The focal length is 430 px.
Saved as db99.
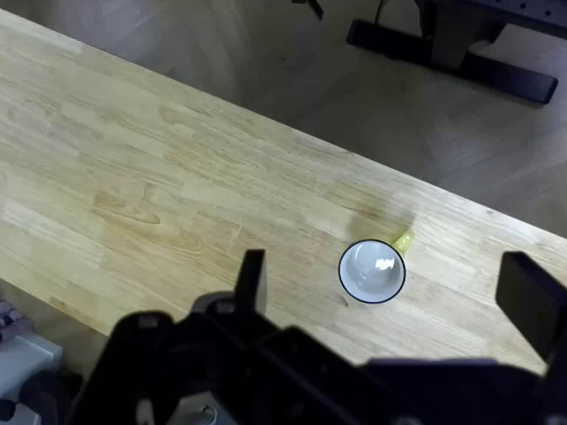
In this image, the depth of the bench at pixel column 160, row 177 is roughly 79.3 centimeters.
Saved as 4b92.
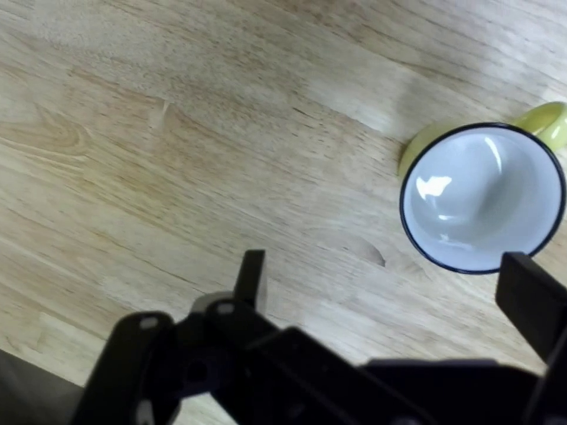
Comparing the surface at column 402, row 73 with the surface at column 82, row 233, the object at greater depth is the surface at column 82, row 233.
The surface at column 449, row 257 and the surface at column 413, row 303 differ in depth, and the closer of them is the surface at column 449, row 257.
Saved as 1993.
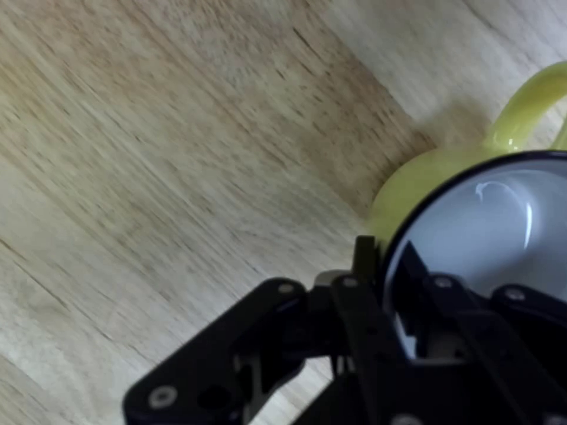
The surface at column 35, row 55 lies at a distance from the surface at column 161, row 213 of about 9.6 centimeters.
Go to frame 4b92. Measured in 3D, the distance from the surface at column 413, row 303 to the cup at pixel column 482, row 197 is 11.1 centimeters.
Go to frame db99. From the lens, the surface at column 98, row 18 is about 159.9 centimeters away.
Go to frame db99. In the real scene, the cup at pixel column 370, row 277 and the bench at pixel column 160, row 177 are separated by 41.1 centimeters, point to point.
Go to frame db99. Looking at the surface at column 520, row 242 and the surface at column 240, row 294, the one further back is the surface at column 520, row 242.
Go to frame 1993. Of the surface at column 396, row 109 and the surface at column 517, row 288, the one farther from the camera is the surface at column 396, row 109.
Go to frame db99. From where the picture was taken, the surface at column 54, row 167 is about 85.8 centimeters away.
